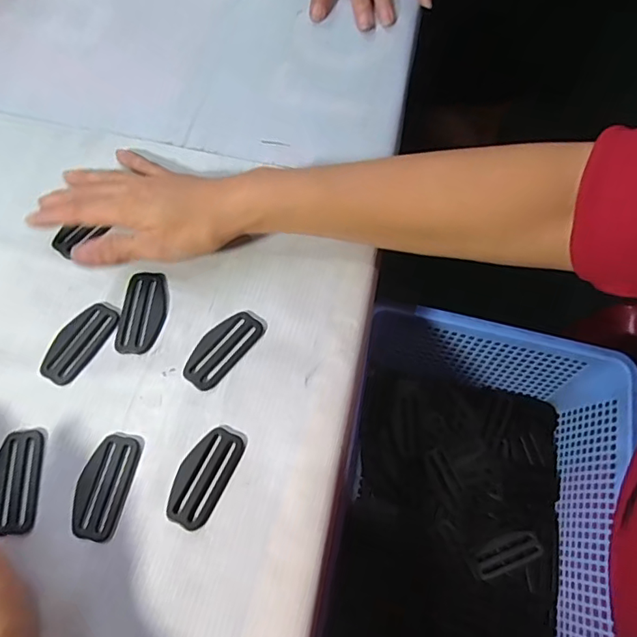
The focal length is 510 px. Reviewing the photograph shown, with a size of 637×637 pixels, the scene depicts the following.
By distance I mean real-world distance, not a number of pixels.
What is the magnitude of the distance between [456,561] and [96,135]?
0.463m

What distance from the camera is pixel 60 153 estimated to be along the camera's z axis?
40.9 cm

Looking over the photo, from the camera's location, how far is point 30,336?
34.6 centimetres

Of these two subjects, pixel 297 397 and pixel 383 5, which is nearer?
pixel 297 397

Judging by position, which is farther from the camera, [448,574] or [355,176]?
[448,574]

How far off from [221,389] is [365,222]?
0.464 ft

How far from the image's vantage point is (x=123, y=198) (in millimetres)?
343

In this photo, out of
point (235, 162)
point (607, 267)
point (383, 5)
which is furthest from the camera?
point (383, 5)

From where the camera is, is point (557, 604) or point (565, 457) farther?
point (565, 457)

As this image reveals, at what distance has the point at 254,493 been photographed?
0.998 feet

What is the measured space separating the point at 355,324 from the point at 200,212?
0.125 metres

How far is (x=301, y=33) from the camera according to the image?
18.17 inches

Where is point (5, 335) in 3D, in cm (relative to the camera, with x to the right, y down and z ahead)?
(-21.3, 1.1, 34.7)

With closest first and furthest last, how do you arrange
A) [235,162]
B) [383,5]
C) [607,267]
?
[607,267] < [235,162] < [383,5]

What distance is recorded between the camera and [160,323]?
350 millimetres

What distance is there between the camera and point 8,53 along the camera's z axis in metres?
0.444

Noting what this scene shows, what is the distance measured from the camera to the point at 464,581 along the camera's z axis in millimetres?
427

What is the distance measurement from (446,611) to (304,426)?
0.232 m

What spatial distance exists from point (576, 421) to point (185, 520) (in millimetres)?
358

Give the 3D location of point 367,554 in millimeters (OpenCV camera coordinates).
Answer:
(43, 205, 443)

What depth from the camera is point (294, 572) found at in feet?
0.949

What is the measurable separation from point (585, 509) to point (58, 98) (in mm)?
555

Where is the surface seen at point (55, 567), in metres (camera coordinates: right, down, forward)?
(-0.149, 0.141, 0.289)
